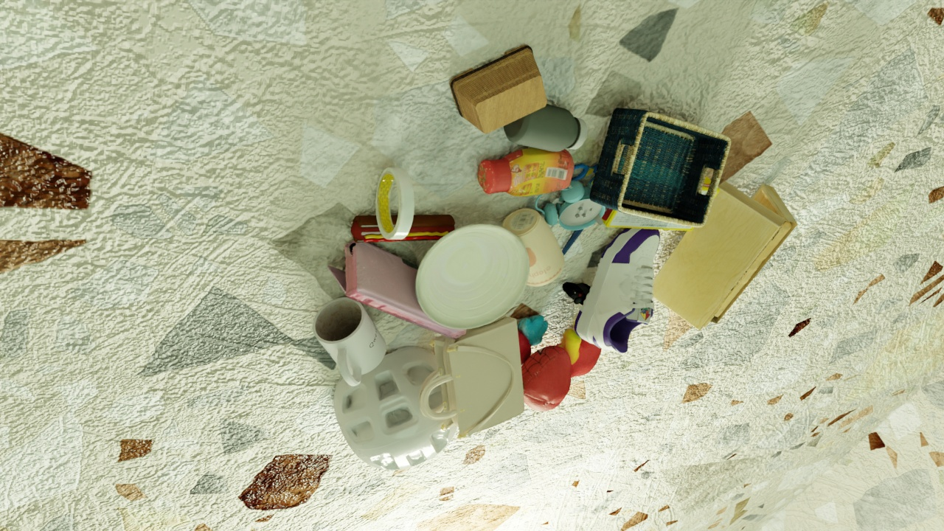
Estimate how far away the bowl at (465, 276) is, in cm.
101.6
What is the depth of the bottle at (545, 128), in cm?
91.1
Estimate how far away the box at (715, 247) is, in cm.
123.1
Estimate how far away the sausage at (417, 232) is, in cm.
96.2
